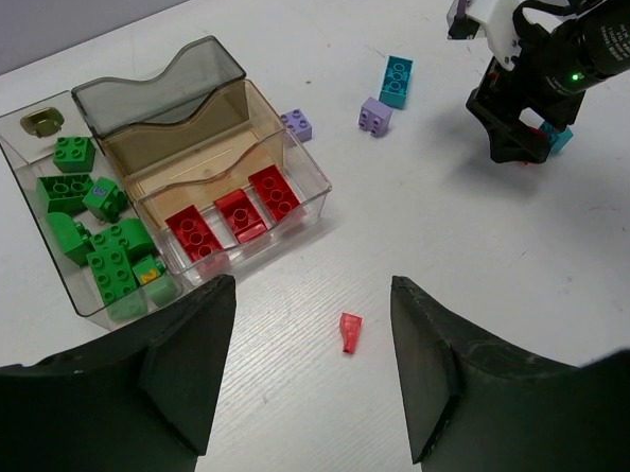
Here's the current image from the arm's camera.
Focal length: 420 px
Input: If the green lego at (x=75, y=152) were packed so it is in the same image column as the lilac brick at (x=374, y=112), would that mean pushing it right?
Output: Yes.
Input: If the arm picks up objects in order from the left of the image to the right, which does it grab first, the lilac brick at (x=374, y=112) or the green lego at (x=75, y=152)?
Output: The green lego.
